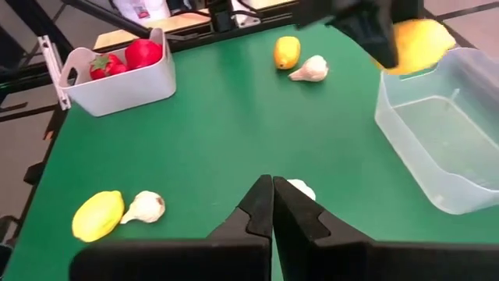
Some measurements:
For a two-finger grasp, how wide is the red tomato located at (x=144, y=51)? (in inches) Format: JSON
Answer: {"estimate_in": 1.8}
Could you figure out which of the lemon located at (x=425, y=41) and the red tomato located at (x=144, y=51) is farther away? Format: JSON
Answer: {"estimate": "red tomato"}
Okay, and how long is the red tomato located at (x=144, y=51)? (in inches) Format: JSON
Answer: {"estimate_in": 2.5}
